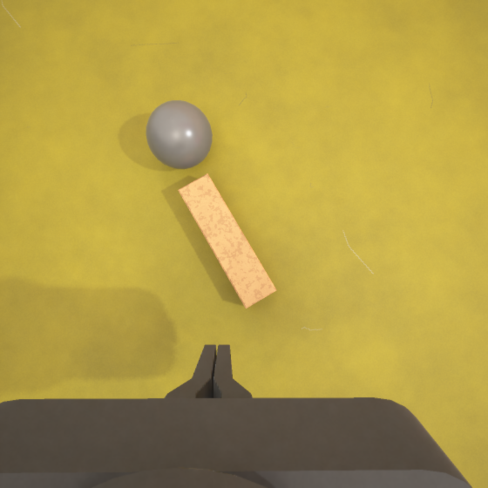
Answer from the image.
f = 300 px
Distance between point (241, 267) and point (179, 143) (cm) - 8 centimeters
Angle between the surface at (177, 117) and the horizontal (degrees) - 9°
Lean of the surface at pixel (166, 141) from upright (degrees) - 52°
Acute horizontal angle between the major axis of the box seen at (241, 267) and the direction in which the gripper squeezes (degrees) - 60°
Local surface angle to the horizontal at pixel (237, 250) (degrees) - 0°
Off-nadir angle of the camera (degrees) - 8°
